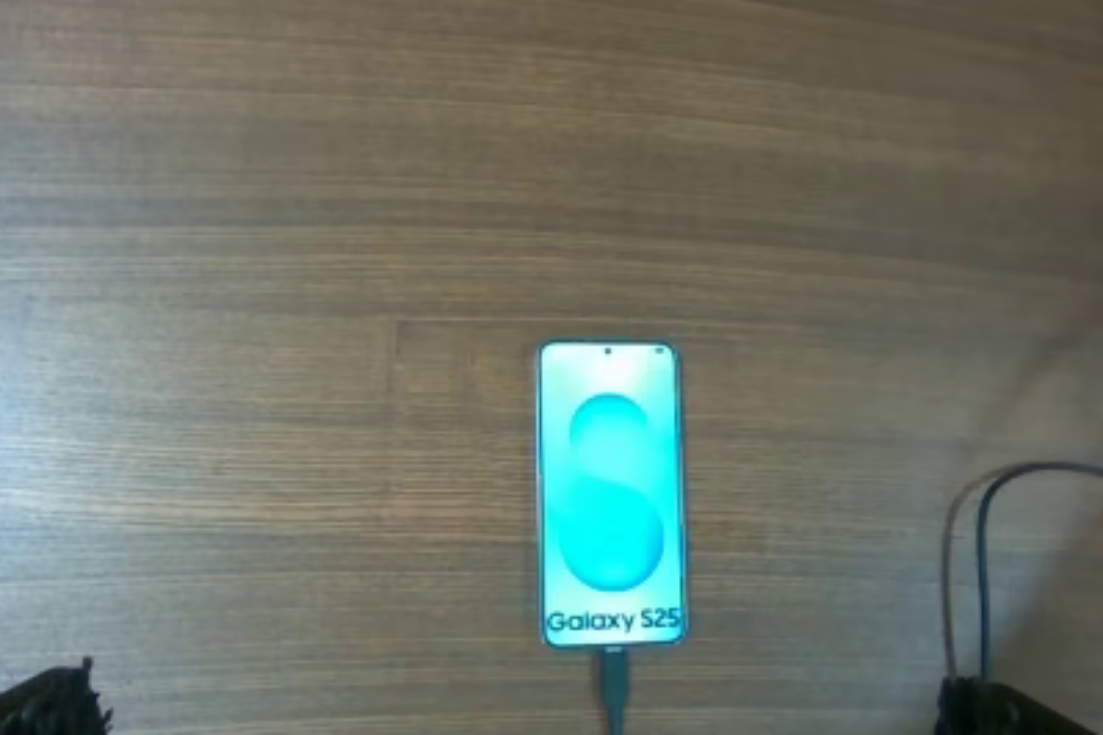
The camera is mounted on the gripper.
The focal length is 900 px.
the phone actual length = 5.7 inches
measured depth of the phone = 17.2 inches
the phone aperture needed = 2.7 inches
